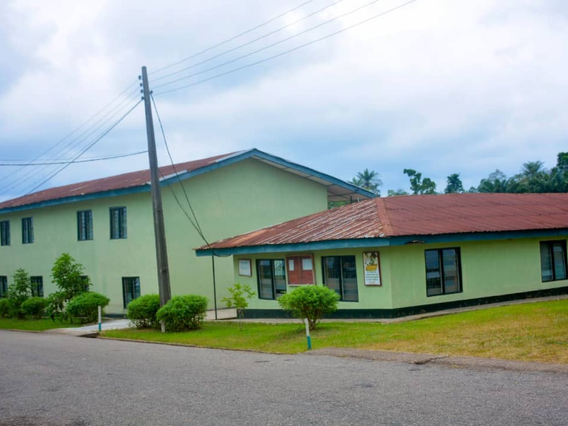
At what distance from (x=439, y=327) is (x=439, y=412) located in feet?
28.3

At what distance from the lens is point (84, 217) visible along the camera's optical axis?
33.0 meters

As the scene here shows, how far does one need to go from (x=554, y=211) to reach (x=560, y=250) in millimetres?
2479

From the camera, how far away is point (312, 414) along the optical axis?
7948 mm

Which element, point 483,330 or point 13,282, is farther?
point 13,282

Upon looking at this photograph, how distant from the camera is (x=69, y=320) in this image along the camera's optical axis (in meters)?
29.5

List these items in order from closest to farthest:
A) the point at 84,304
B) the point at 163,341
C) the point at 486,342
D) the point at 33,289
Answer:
the point at 486,342 → the point at 163,341 → the point at 84,304 → the point at 33,289

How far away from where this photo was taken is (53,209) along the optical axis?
3502 cm

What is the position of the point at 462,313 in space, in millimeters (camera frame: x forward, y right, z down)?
(19291, 5306, 2973)

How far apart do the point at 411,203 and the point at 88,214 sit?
16639mm

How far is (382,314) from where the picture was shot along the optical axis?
19782 mm

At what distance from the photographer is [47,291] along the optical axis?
3603 centimetres

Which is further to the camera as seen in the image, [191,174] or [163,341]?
[191,174]

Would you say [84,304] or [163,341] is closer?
[163,341]

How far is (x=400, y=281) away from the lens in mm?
19788

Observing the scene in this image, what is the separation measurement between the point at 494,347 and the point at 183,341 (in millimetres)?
9836

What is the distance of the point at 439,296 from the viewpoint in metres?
20.6

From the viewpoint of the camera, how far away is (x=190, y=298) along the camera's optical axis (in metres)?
21.8

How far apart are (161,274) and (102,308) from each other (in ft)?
30.4

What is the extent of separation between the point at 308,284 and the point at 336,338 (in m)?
5.43

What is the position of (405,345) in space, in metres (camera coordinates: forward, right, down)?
(13.54, 2.54, 2.76)

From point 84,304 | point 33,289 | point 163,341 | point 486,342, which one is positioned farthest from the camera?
point 33,289

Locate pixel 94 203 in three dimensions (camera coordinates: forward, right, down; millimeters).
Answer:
(31952, -9224, -487)
